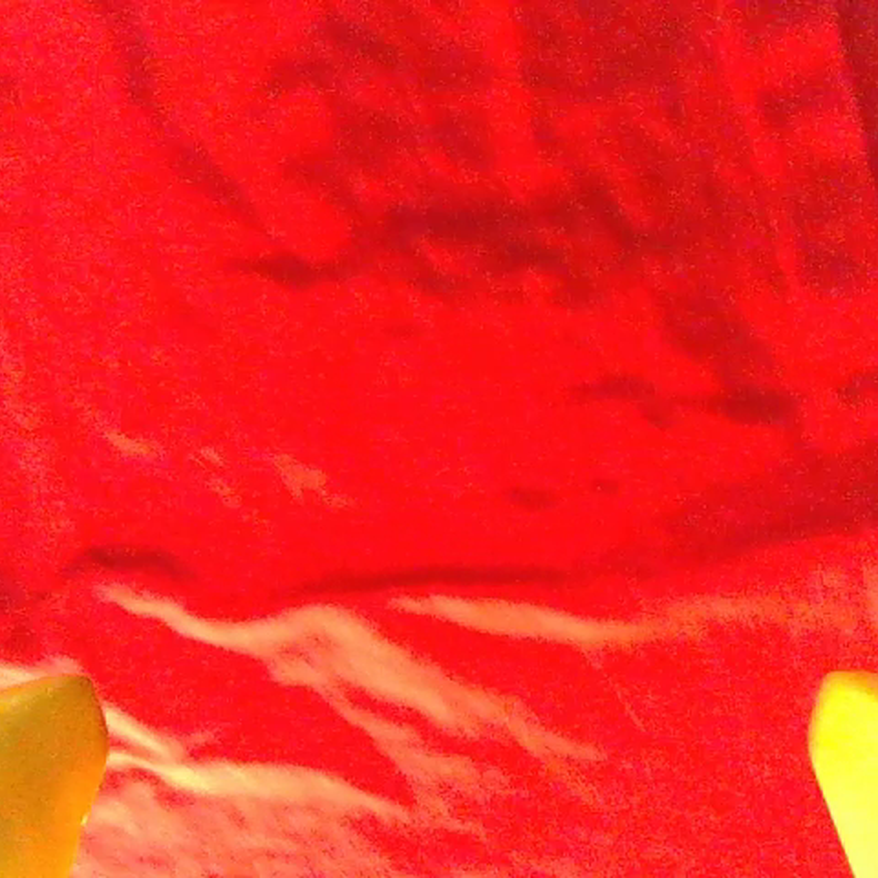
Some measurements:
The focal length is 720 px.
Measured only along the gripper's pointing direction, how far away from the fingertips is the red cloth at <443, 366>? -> 8cm.
